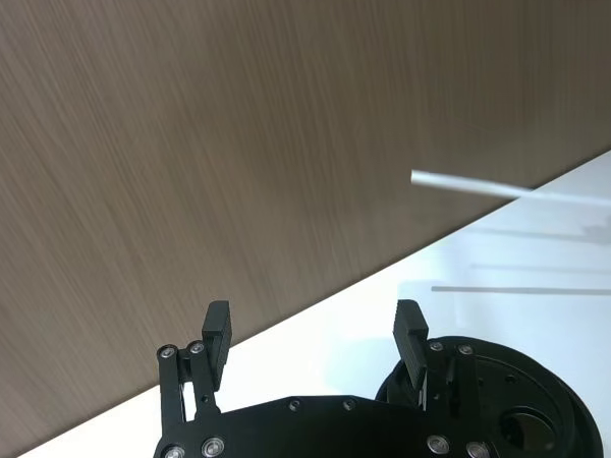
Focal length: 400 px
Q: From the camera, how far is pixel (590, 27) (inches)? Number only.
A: 19.9
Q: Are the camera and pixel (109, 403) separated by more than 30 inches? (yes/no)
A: no
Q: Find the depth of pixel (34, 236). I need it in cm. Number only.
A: 30.5
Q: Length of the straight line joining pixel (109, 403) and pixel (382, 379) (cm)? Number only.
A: 25.6
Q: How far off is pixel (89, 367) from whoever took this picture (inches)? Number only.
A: 13.9
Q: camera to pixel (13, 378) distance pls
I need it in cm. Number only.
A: 32.7
